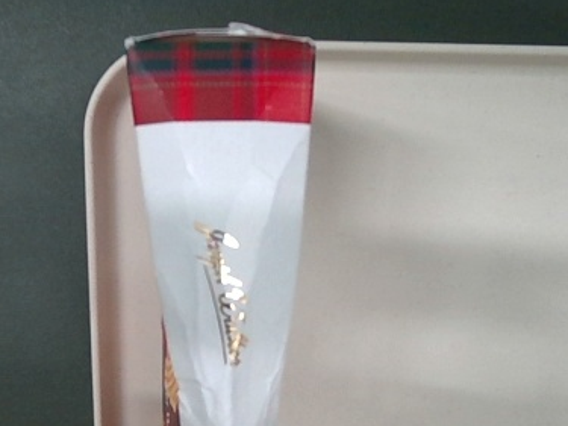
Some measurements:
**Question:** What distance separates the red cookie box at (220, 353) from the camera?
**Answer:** Close to 12.2 cm.

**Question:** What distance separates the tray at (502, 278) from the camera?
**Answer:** Close to 24.2 cm.

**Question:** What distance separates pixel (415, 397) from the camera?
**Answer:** Close to 24.3 cm.

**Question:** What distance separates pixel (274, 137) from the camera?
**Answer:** Close to 12.5 cm.

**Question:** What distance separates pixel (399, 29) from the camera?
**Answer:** Close to 23.2 cm.

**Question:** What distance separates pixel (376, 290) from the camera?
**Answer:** Close to 23.8 cm.

